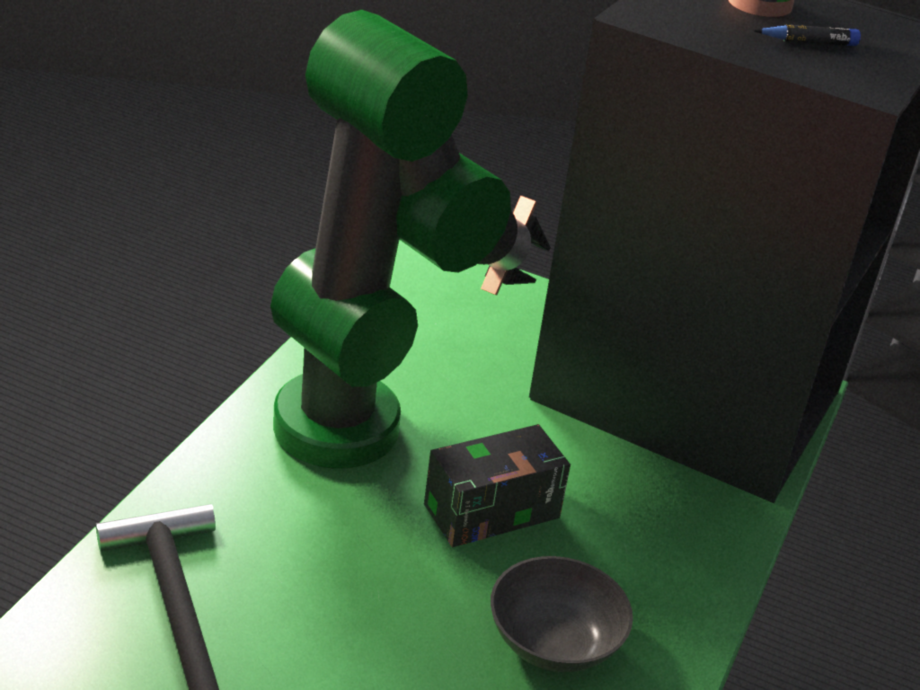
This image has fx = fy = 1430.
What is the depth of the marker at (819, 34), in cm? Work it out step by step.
Real size ≈ 10.2 cm
Edge pixels: (754, 30), (859, 37)
Apparent size = √((859 − 754)² + (37 − 30)²) = 105 px
Depth = focal length × real size ÷ apparent size = 1430 × 10.2 ÷ 105 = 138.9 cm
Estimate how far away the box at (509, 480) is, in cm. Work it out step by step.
Real size ≈ 15.2 cm
Edge pixels: (424, 502), (570, 466)
Apparent size = √((570 − 424)² + (502 − 466)²) = 150 px
Depth = focal length × real size ÷ apparent size = 1430 × 15.2 ÷ 150 = 144.9 cm
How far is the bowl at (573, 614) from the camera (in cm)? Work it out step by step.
Real size ≈ 12.8 cm
Edge pixels: (492, 614), (632, 614)
Apparent size = 632 − 492 = 140 px
Depth = focal length × real size ÷ apparent size = 1430 × 12.8 ÷ 140 = 130.7 cm
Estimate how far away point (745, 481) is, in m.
1.525
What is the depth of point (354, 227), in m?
1.359
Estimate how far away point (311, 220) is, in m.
3.555
